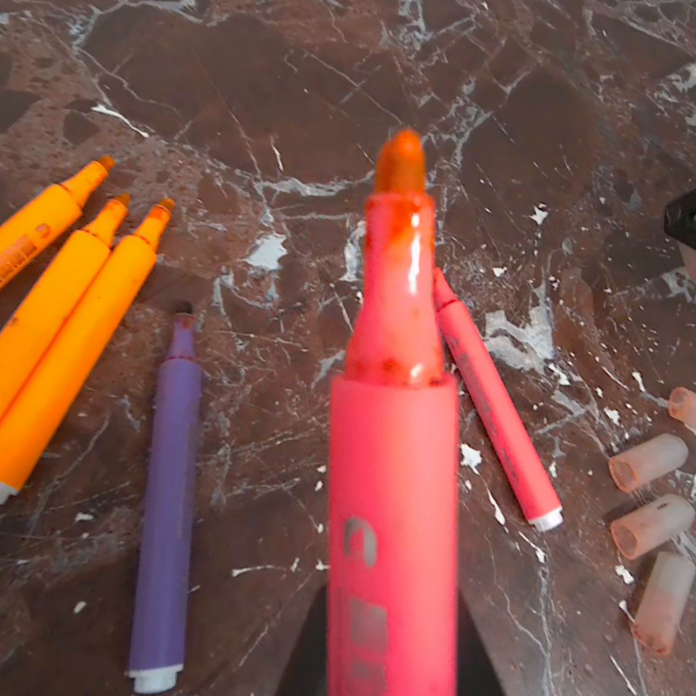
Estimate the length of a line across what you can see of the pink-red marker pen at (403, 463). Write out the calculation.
Real size ≈ 1.4 cm
Edge pixels: (329, 463), (458, 464)
Size in pixels = sqrt((458 - 329)^2 + (464 - 463)^2) = 129 px
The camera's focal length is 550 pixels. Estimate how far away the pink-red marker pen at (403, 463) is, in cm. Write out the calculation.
Depth = focal length * real size / size in pixels = 550 * 1.4 / 129 = 6.0 cm
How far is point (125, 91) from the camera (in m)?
0.264
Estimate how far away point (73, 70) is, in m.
0.260
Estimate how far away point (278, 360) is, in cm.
23.2
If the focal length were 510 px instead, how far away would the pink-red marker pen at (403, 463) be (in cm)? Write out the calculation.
Depth = focal length * real size / size in pixels = 510 * 1.4 / 129 = 5.5 cm
